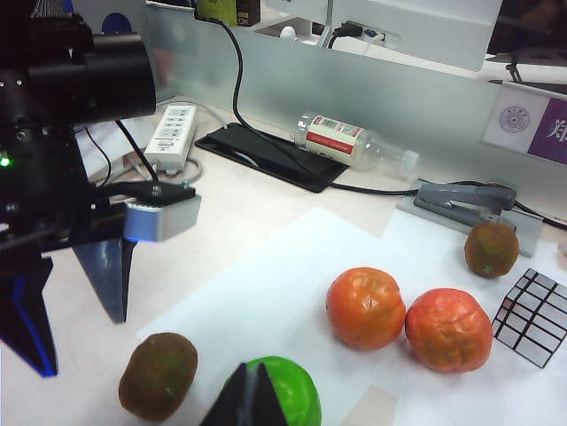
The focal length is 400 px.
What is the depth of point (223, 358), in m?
0.393
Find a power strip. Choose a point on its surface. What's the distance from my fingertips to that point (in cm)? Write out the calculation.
Where the fingertips would meet: pixel (251, 368), depth ~ 9.6 cm
Power strip: pixel (173, 124), depth ~ 69.5 cm
Ahead = object depth - fingertip depth = 69.5 - 9.6 = 59.9 cm
Right of the fingertips ~ -19.0 cm
Down from the fingertips ~ -18.7 cm
Total distance = sqrt(ahead**2 + right**2 + down**2) = sqrt(59.9**2 + (-19.0)**2 + (-18.7)**2) = 65.6 cm
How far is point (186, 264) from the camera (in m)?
0.492
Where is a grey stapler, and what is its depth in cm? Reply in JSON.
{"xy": [461, 200], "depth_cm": 55.0}
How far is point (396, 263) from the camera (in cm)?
49.9
